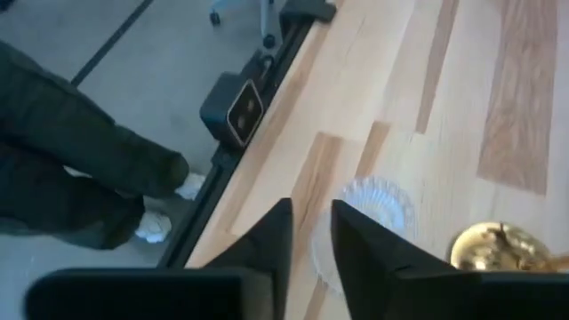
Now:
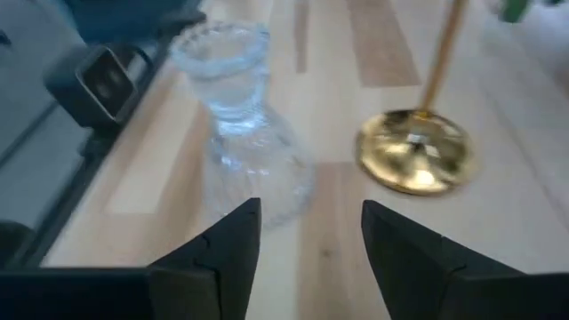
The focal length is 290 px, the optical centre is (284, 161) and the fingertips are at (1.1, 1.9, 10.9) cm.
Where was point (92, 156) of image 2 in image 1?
[221, 169]
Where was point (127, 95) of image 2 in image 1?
[257, 117]
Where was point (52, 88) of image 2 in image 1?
[204, 120]
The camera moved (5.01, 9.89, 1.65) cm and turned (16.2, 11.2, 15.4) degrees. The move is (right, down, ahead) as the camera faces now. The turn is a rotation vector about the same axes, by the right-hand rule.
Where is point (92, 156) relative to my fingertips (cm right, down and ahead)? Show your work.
In image 1: (221, 169)
Lens distortion: small
Corrected for the turn = (221, 169) rotated by (-16.2, -11.2, -15.4) degrees = (170, 284)
Shift in y = 284 - 156 = 128 px
Pixels from centre = 284 - 161 = 123 px
Depth = (focal length · move down - pixels from centre · move ahead) / shift = (290 · 9.89 - 123 · 1.65) / 128 = (2868.1 - 202.95) / 128 = 2665.15 / 128 = 20.8 cm
Right of the camera ≈ -14.0 cm
Down from the camera ≈ -0.3 cm
Offset = (right, down, depth) - fingertips = (-14.0, -0.3, 20.8) - (1.1, 1.9, 10.9) = (-15.1, -2.2, 9.9) cm
Between the fingers? no
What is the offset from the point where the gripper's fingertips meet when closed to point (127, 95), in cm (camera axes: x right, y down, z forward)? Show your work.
In image 1: (257, 117)
Lens distortion: small
Corrected for the turn = (257, 117) rotated by (-16.2, -11.2, -15.4) degrees = (198, 216)
Shift in y = 216 - 95 = 121 px
Pixels from centre = 216 - 161 = 55 px
Depth = (focal length · move down - pixels from centre · move ahead) / shift = (290 · 9.89 - 55 · 1.65) / 121 = (2868.1 - 90.75) / 121 = 2777.35 / 121 = 23.0 cm
Right of the camera ≈ -12.6 cm
Down from the camera ≈ -5.3 cm
Offset = (right, down, depth) - fingertips = (-12.6, -5.3, 23.0) - (1.1, 1.9, 10.9) = (-13.7, -7.2, 12.1) cm
Between the fingers? no
